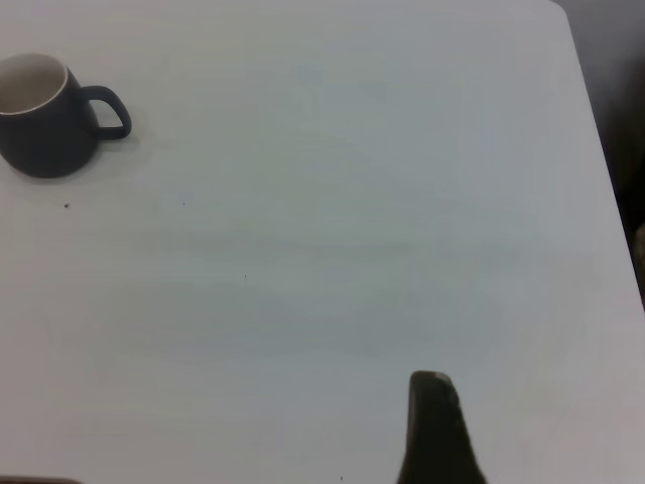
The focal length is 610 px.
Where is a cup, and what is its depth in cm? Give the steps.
Position in the image: (52, 133)
Edge pixels: (65, 66), (65, 174)
Size in the image = 174 − 66 = 108 px
Real size ≈ 10.3 cm
Depth = focal length × real size / size in the image = 610 × 10.3 / 108 = 58.2 cm
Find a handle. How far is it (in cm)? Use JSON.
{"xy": [95, 93], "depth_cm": 56.4}
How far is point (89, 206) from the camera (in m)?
0.577
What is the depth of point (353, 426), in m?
0.467
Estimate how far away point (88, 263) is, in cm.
54.3
